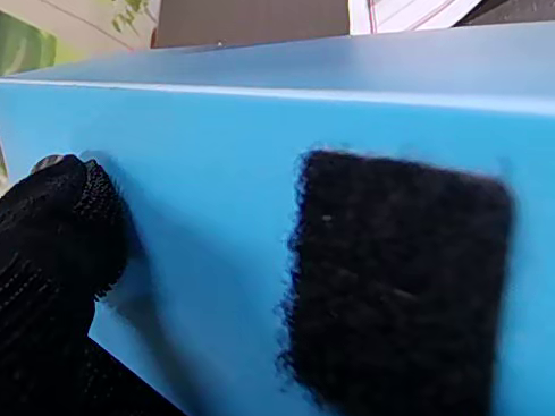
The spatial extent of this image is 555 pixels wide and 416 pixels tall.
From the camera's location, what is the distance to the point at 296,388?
0.082m

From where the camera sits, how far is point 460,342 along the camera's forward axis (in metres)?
0.064

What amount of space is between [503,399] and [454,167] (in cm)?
2.1

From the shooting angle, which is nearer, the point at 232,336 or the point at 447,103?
the point at 447,103

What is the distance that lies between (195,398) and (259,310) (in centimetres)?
2.6

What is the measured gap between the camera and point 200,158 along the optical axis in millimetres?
84

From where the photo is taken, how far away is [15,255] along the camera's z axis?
7.4 centimetres

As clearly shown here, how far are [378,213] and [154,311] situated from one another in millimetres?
50

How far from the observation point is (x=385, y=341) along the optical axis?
70 mm

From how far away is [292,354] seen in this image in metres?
0.081

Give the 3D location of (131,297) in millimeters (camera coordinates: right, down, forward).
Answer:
(-26, 16, 108)

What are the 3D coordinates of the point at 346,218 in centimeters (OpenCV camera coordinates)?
(0.7, 0.1, 6.9)

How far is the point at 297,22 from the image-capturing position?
424mm

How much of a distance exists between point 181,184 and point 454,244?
4.0cm

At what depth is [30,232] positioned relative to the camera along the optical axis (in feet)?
0.259

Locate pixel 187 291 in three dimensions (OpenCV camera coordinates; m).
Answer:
(-0.014, 0.013, 0.094)

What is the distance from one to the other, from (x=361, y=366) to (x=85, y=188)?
0.166ft

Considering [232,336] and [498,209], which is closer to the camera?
[498,209]

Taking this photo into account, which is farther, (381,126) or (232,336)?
(232,336)

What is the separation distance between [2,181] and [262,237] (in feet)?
1.456

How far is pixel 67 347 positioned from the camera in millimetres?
74
